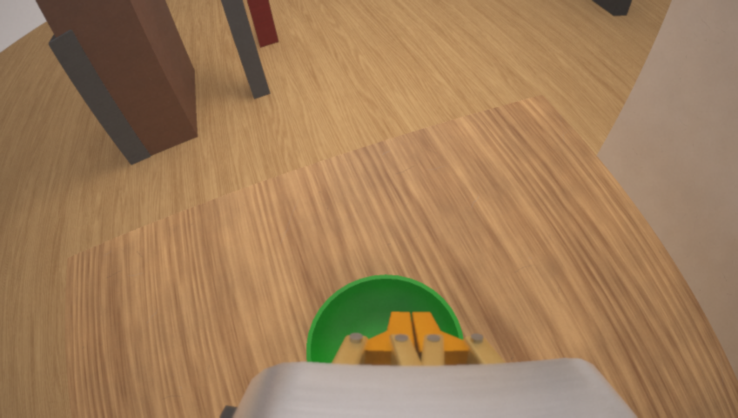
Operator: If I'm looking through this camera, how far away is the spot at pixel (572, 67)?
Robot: That's 1.55 m.
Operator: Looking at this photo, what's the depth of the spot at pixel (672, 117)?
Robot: It's roughly 0.42 m from the lens.
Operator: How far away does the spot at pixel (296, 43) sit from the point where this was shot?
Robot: The camera is 1.74 m from the spot at pixel (296, 43).
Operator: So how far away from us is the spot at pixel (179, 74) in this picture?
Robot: Maybe 1.35 m.
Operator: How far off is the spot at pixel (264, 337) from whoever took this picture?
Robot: 0.26 m or so.
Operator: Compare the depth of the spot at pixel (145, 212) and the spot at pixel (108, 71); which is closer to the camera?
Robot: The spot at pixel (108, 71) sits closer.
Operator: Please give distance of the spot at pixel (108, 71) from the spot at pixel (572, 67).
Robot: Straight line: 1.97 m.
